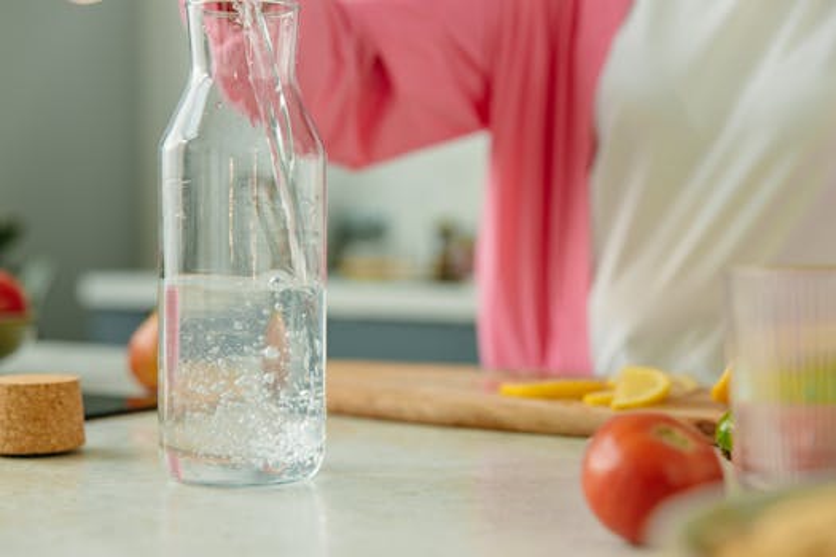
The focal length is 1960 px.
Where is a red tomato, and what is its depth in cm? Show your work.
Position in the image: (644, 468)
Opposite edges: (586, 500), (701, 435)
Size in the image = sqrt((701 - 586)^2 + (500 - 435)^2) = 132 px
Actual size ≈ 6.2 cm
Depth = focal length * actual size / size in the image = 1960 * 6.2 / 132 = 92.1 cm
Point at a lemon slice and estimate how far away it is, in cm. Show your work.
Position in the image: (553, 389)
Opposite edges: (499, 390), (605, 385)
Size in the image = sqrt((605 - 499)^2 + (390 - 385)^2) = 106 px
Actual size ≈ 6.8 cm
Depth = focal length * actual size / size in the image = 1960 * 6.8 / 106 = 125.7 cm
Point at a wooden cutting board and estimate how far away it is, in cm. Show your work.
Position in the image: (476, 401)
Opposite edges: (330, 385), (715, 420)
Size in the image = sqrt((715 - 330)^2 + (420 - 385)^2) = 387 px
Actual size ≈ 25.0 cm
Depth = focal length * actual size / size in the image = 1960 * 25.0 / 387 = 126.6 cm
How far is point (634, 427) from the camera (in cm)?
92.7
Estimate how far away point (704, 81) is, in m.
1.45
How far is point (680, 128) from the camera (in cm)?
145.7
